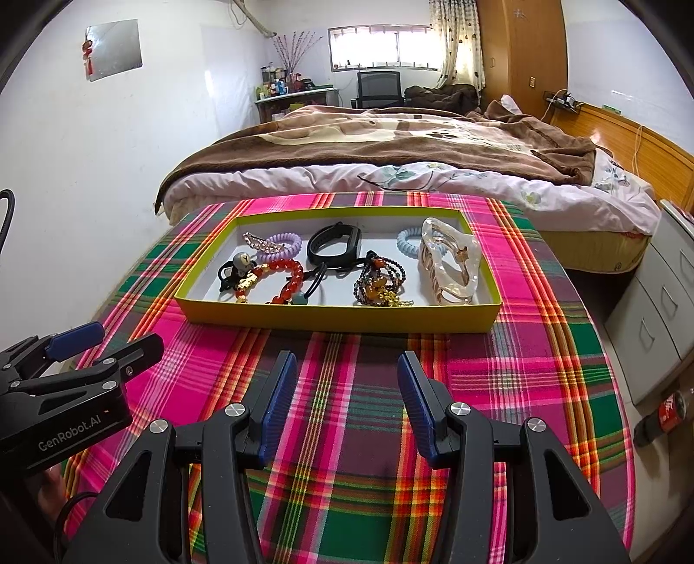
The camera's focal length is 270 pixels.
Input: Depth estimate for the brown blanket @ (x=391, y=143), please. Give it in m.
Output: 0.790
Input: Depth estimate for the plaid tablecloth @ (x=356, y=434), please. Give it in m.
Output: 0.152
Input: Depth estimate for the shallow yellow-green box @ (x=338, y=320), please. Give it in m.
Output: 0.198
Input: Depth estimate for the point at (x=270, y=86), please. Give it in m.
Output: 2.023
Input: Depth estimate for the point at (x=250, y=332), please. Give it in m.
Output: 0.221
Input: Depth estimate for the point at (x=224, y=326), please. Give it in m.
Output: 0.228
